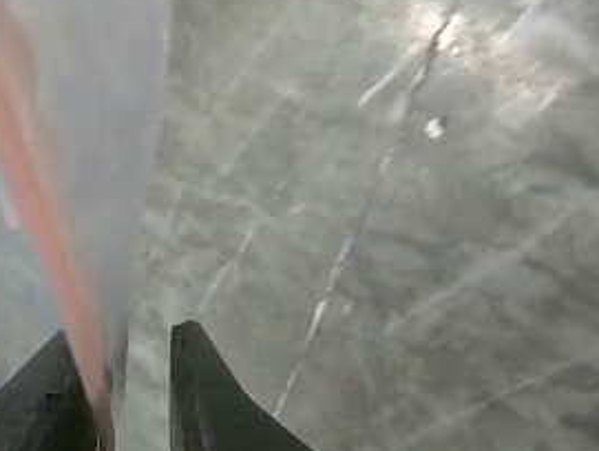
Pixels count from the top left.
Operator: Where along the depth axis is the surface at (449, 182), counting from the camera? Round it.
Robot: Roughly 22 centimetres from the viewpoint.
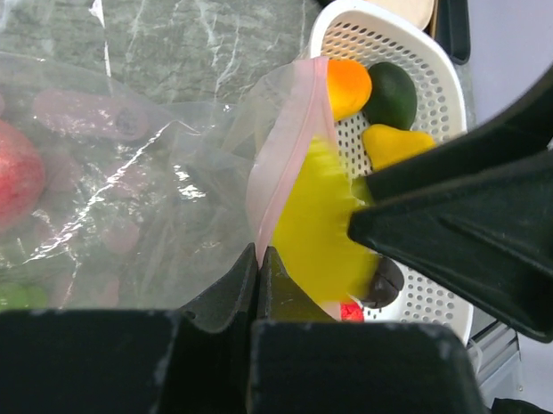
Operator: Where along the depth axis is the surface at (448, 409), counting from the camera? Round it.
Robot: Roughly 3 centimetres from the viewpoint.
